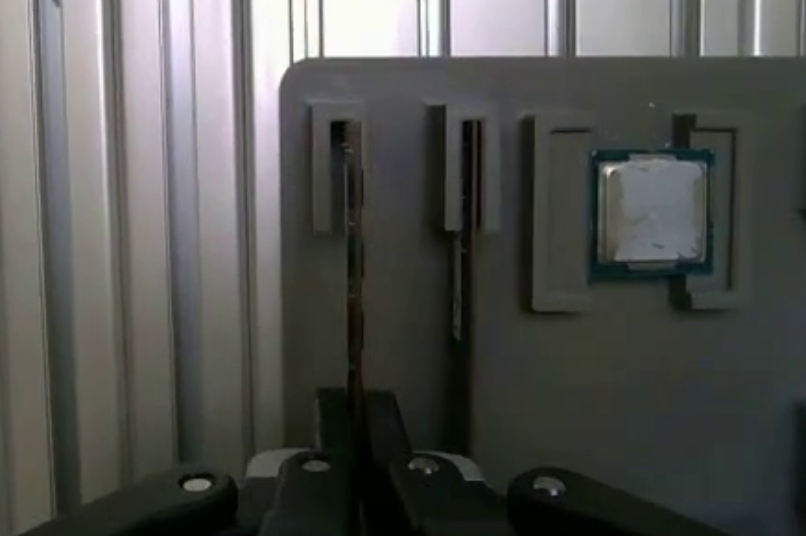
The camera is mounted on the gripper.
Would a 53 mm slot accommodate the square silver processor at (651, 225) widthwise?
Yes
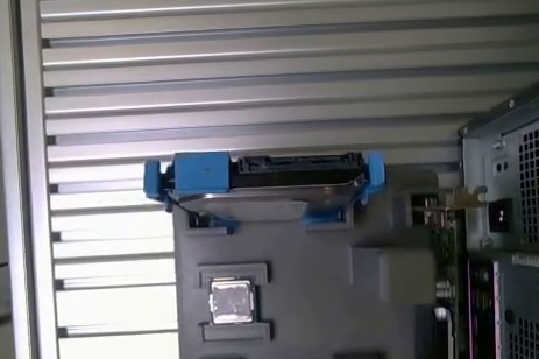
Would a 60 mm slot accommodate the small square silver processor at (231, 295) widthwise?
Yes
